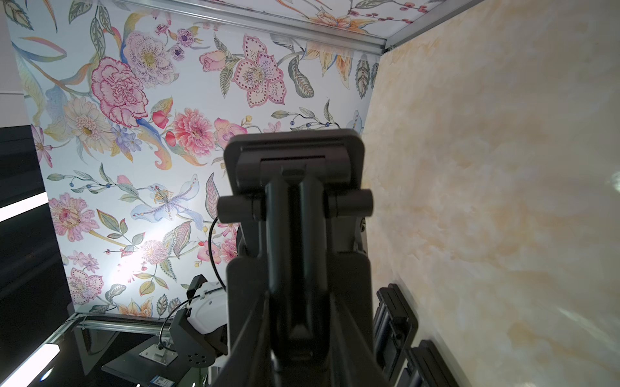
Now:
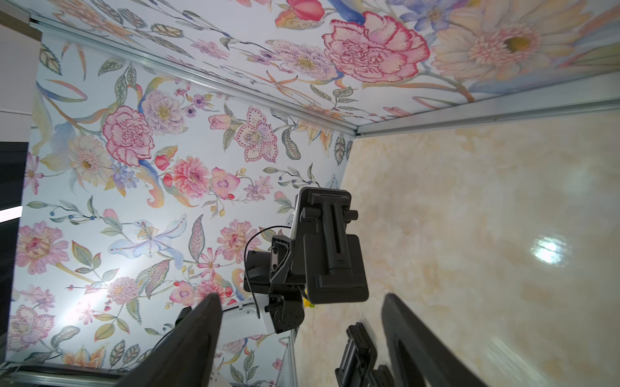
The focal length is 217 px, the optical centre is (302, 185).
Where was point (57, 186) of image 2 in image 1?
[67, 157]
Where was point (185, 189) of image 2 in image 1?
[190, 146]
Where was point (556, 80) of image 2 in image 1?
out of view
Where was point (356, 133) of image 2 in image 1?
[384, 49]
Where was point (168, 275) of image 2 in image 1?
[191, 236]
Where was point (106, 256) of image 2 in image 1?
[131, 221]
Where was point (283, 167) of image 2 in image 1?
[294, 109]
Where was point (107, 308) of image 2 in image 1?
[143, 268]
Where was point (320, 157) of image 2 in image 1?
[338, 90]
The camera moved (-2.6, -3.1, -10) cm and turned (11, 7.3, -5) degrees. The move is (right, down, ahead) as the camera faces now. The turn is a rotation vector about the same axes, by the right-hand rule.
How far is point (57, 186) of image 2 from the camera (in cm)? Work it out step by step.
In image 1: (67, 157)
Lens distortion: small
Without the rotation = (67, 157) rotated by (-11, -7.3, 5) degrees = (4, 173)
Parallax in x = 4 - 57 = -53 px
Pixels from centre = 4 - 302 = -298 px
Depth = (focal length · move right - pixels from centre · move ahead) / parallax = (217 · (-2.6) - (-298) · (-10)) / (-53) = (-564.2 - 2980) / (-53) = -3544.2 / (-53) = 66.9 cm
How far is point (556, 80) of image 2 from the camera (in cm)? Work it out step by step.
In image 1: out of view, so can't triangulate
Depth by eye ≈ 21.3 cm
